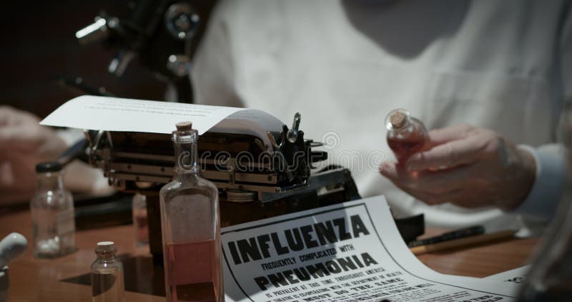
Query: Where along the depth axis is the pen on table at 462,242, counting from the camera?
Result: 111 cm
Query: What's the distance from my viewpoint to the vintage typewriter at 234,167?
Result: 95 cm
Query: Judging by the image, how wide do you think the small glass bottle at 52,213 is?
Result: 5 cm
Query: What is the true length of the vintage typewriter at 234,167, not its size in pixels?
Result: 34 cm
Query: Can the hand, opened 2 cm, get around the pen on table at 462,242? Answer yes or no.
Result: yes
